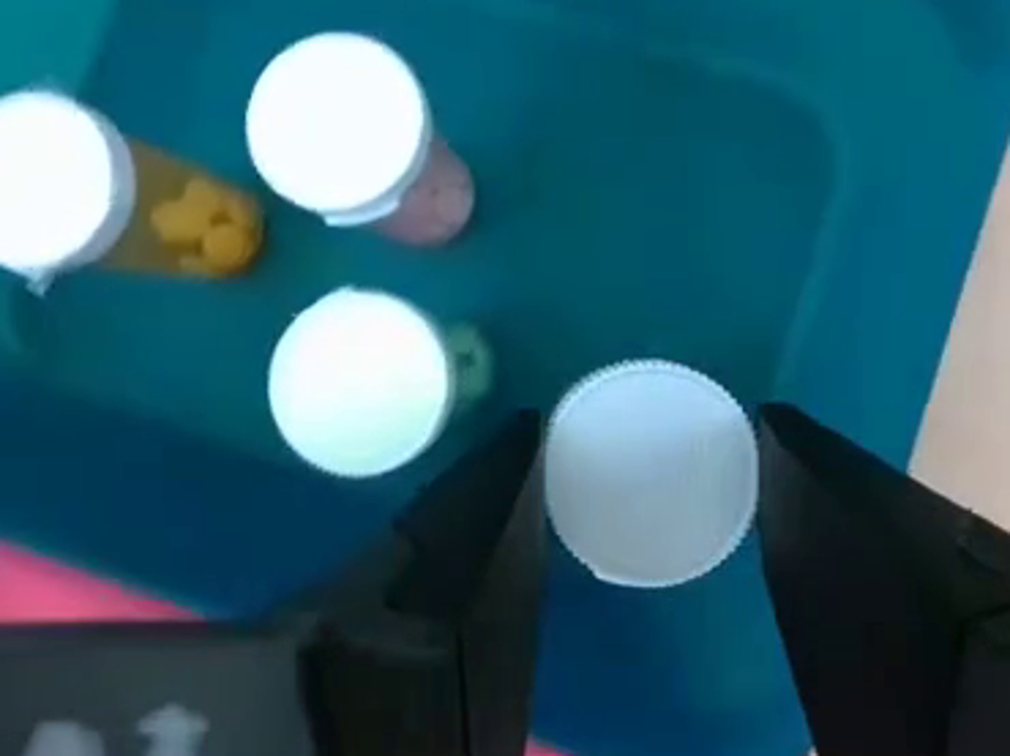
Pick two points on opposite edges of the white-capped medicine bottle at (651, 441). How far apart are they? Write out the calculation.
True span ≈ 2.7 cm
Edge pixels: (651, 358), (651, 588)
Span in the image = 588 - 358 = 230 px
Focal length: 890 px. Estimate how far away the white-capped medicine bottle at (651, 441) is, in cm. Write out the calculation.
Depth = focal length × true span / span in the image = 890 × 2.7 / 230 = 10.4 cm
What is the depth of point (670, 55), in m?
0.189
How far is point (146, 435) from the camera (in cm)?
18.8
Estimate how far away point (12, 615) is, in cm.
19.3
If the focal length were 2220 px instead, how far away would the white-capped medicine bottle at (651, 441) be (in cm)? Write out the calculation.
Depth = focal length × true span / span in the image = 2220 × 2.7 / 230 = 26.1 cm
